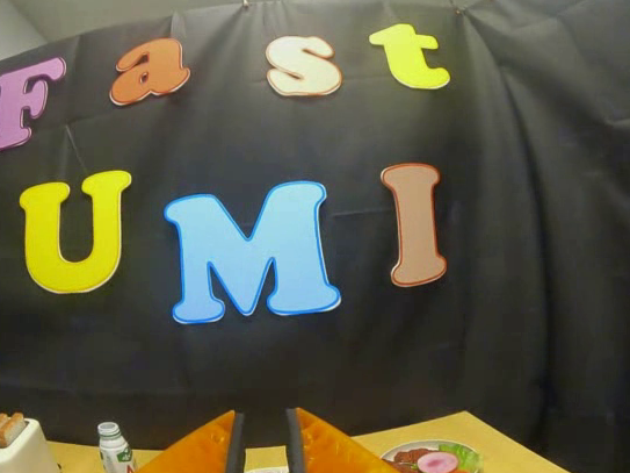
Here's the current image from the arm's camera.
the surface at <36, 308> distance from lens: 754 mm
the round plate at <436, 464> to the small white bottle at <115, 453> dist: 612 mm
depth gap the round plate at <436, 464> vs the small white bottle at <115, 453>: 88 mm
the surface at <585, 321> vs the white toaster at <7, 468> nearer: The white toaster at <7, 468>
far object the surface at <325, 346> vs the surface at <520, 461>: The surface at <325, 346>
